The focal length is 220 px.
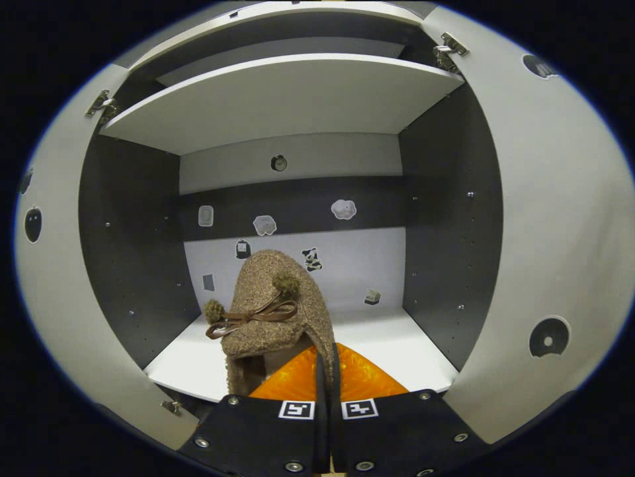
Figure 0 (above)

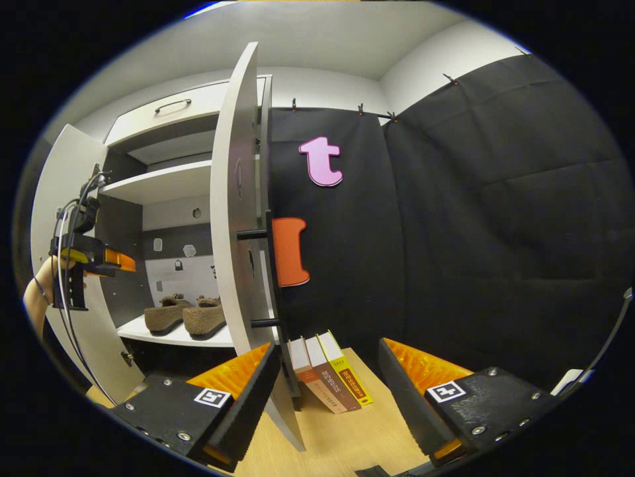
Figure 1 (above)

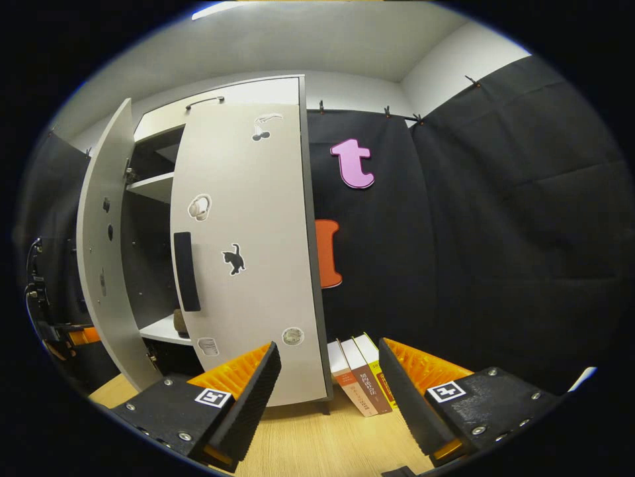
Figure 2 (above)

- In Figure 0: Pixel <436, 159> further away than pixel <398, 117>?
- no
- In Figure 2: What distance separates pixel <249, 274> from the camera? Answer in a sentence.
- The camera is separated from pixel <249, 274> by 39.9 centimeters.
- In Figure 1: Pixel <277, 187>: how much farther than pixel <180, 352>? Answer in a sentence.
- From the camera, pixel <277, 187> is more distant than pixel <180, 352> by 40.3 centimeters.
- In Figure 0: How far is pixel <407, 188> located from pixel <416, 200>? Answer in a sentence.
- The straight-line distance between pixel <407, 188> and pixel <416, 200> is 5.1 centimeters.
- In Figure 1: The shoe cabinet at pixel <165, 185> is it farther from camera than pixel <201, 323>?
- yes
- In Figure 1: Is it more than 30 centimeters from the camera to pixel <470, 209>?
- yes
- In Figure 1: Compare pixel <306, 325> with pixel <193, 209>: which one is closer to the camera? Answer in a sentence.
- Pixel <306, 325> and pixel <193, 209> differ in depth, and the closer of them is pixel <193, 209>.
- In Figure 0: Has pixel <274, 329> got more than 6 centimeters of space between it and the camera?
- yes
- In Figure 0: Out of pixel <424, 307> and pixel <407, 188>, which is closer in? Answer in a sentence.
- Of pixel <424, 307> and pixel <407, 188>, the lower depth value goes to pixel <424, 307>.
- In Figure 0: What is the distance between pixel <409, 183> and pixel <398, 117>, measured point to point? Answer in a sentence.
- The actual distance between pixel <409, 183> and pixel <398, 117> is close to 16.1 centimeters.
